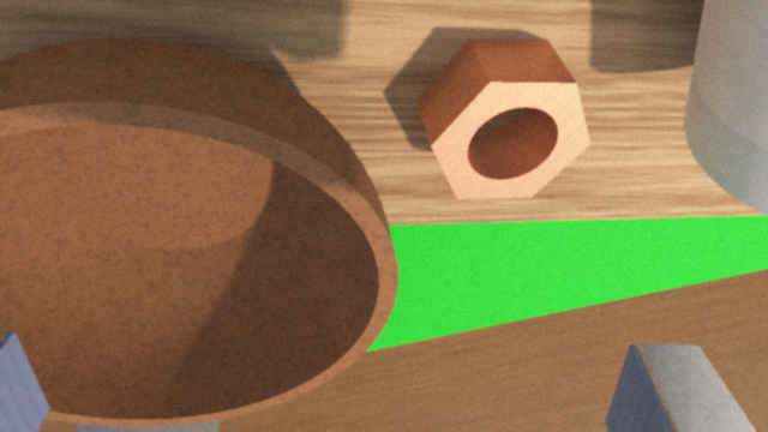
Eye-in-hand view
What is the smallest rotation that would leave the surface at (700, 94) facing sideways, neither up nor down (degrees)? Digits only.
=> 13
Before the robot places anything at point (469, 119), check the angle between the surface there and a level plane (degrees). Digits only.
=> 0
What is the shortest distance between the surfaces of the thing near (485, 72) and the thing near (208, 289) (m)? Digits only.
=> 0.016
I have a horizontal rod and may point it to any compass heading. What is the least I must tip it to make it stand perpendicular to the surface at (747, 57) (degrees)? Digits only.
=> 11
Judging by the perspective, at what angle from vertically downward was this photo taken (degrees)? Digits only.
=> 47
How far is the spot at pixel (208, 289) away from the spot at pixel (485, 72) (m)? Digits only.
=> 0.092
